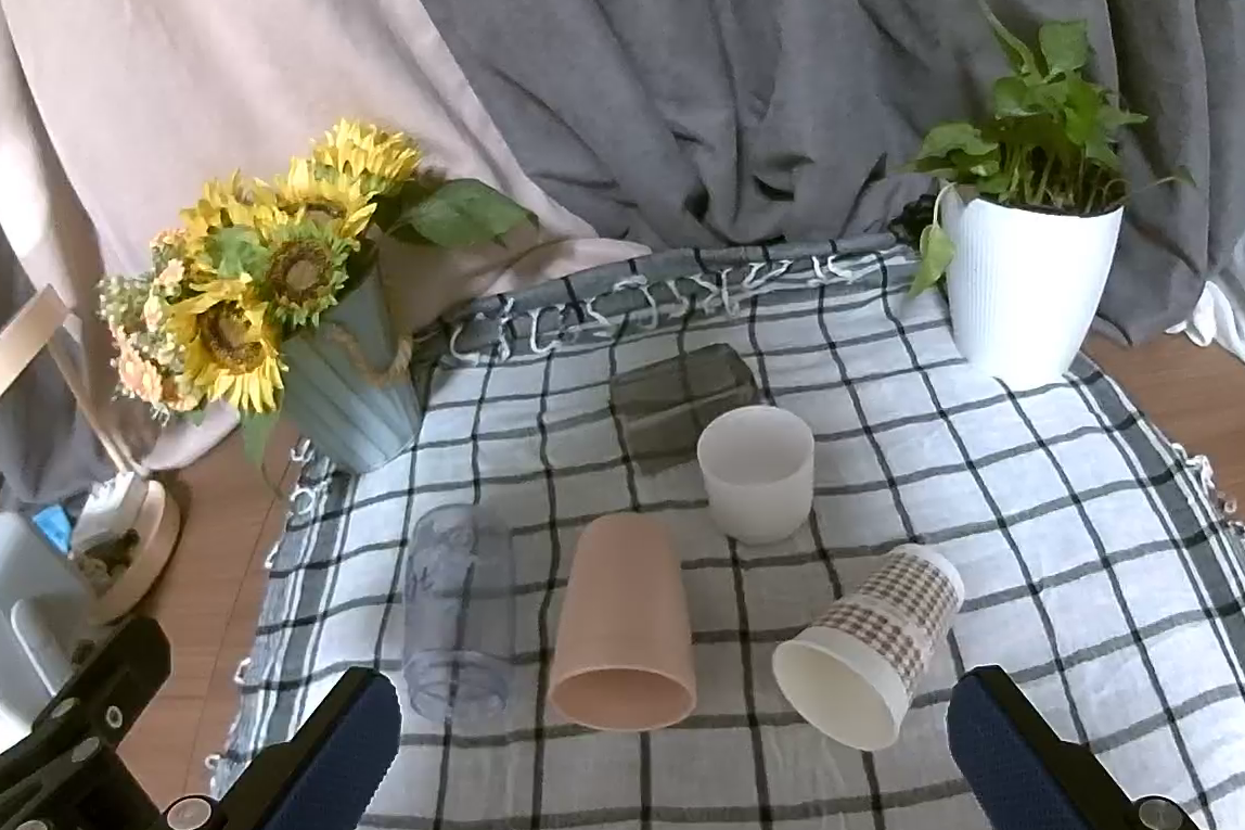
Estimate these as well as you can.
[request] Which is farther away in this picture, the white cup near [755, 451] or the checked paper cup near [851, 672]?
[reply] The white cup is the more distant one.
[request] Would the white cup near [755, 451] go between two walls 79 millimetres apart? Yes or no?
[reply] yes
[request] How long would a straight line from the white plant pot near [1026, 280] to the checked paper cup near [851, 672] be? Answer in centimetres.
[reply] They're about 29.7 centimetres apart.
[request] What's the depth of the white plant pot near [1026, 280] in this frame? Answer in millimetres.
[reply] Its depth is about 394 millimetres.
